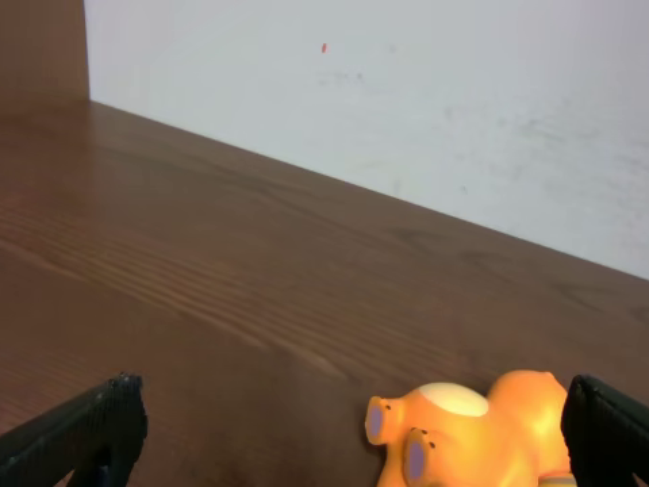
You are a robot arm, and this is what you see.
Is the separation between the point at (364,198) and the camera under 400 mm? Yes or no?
no
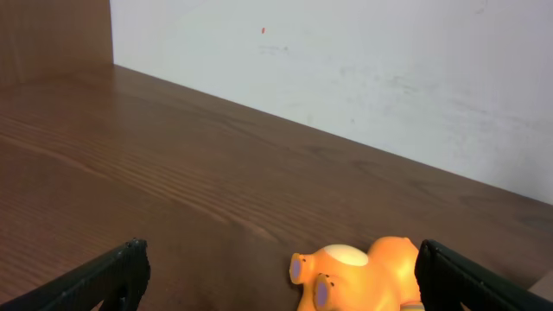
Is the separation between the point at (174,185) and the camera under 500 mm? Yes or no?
yes
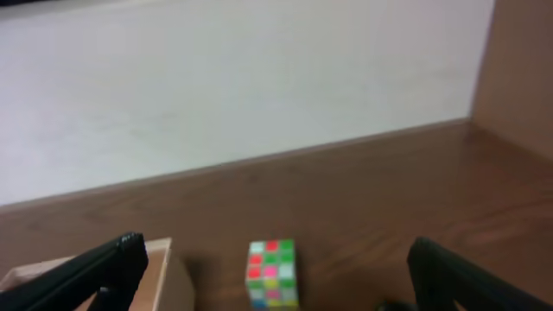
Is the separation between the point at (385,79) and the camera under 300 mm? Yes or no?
no
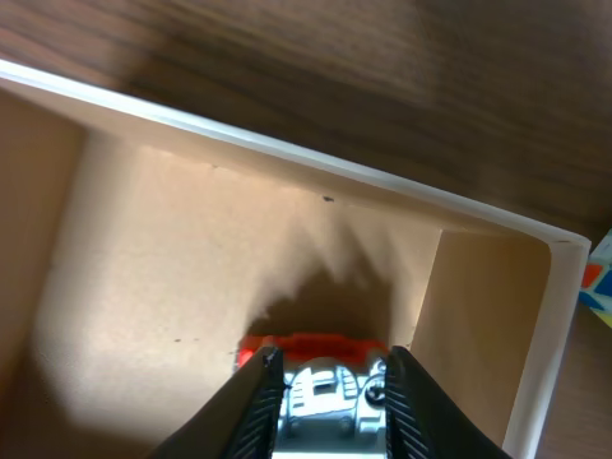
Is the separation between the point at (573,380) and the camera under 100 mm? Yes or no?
no
